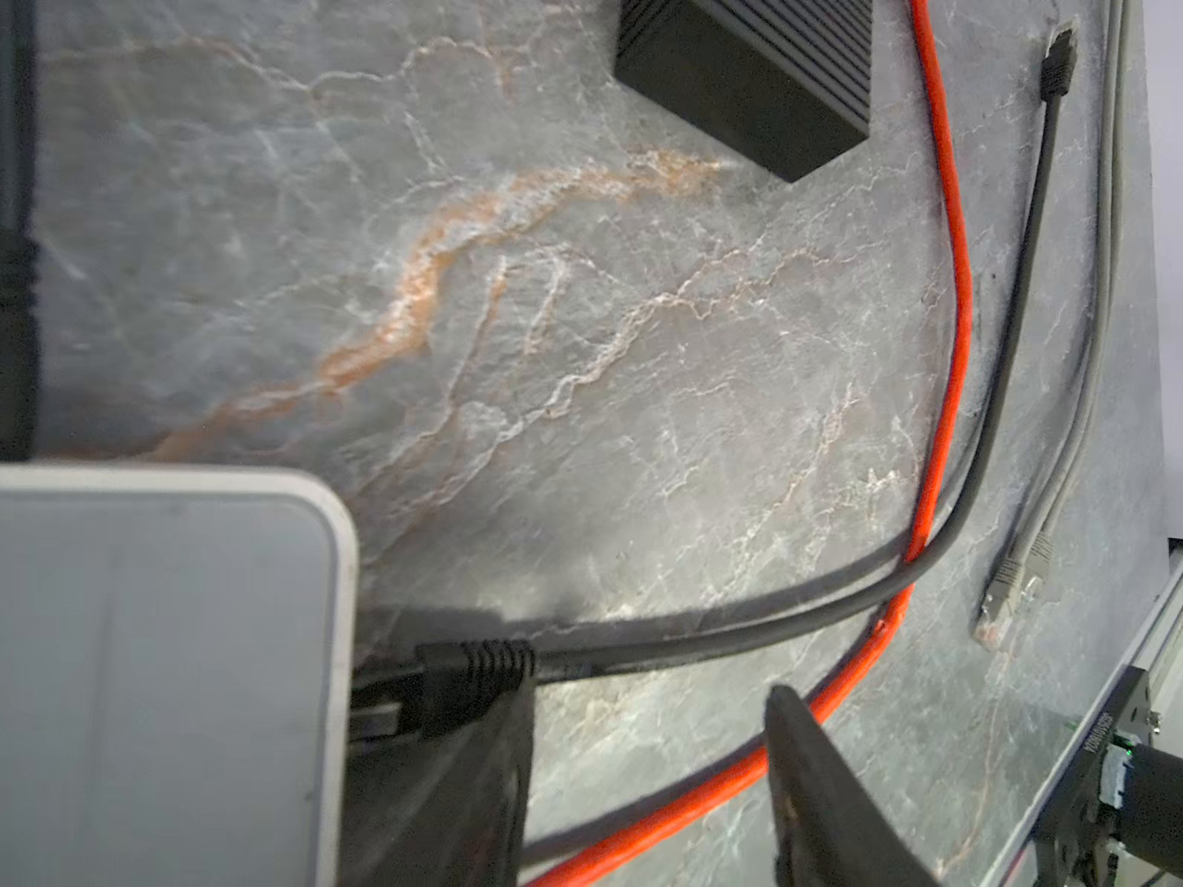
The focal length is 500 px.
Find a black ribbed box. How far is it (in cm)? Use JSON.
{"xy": [758, 69], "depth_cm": 11.8}
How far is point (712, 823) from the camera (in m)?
0.14
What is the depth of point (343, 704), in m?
0.07
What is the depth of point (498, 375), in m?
0.11
